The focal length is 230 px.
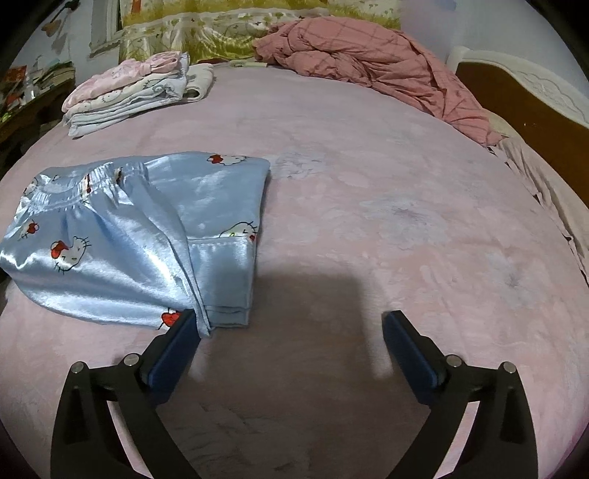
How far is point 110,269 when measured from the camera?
9.0 centimetres

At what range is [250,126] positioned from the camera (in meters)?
0.255

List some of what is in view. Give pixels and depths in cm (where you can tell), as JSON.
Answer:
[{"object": "pants", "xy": [129, 236], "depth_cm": 10.0}, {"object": "wooden headboard", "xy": [515, 96]}, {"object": "crumpled pink quilt", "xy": [368, 55]}]

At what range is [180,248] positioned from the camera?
0.108 meters

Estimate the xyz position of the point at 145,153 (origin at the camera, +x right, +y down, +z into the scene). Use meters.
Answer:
(-0.173, -0.111, 0.205)

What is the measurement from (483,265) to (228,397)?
19.7 cm

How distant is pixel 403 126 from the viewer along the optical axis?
0.345m

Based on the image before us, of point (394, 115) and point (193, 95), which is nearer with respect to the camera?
point (193, 95)

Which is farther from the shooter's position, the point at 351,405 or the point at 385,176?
the point at 385,176

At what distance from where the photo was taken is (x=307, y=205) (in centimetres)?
16.0

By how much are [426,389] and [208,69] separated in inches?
27.49

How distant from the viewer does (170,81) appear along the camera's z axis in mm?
287

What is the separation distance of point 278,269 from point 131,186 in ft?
0.393

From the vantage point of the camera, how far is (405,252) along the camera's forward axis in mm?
138

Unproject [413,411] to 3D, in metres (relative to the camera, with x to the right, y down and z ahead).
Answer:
(0.056, 0.075, 0.074)

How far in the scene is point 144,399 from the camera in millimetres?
43

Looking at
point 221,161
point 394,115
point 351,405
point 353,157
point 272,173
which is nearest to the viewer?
point 351,405

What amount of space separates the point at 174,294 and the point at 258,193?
8.2 cm
